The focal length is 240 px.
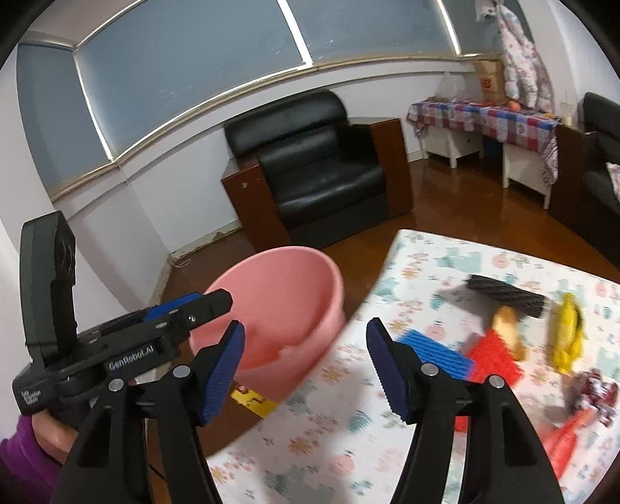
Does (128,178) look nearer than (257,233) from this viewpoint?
No

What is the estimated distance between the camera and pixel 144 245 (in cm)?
143.6

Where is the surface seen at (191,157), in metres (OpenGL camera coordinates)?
(-0.827, 0.678, -1.464)

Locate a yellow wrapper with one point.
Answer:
(568, 337)

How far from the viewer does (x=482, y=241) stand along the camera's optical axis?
0.934 metres

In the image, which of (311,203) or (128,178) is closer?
(311,203)

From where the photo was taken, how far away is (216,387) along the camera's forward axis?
0.074 meters

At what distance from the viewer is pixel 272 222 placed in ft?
3.611

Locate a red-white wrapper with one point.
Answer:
(595,393)

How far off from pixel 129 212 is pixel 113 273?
0.539 metres

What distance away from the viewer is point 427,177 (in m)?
1.611

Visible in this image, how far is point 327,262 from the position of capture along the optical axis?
1.051ft

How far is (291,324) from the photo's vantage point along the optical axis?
45.0 centimetres

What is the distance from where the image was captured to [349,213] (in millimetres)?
1180

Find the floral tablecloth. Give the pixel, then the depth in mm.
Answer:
(348,447), 162 mm

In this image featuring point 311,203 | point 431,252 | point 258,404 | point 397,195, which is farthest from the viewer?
point 397,195

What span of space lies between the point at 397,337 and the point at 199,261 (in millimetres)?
1653

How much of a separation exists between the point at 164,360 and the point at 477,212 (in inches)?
57.39

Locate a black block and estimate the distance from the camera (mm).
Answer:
[505,296], 181 mm

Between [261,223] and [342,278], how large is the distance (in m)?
0.441

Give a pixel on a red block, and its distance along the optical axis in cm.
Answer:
(494, 359), 15.8 cm

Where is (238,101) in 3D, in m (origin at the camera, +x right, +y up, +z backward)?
(-0.470, 1.011, -1.335)

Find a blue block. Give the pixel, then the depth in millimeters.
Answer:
(439, 355), 185 millimeters
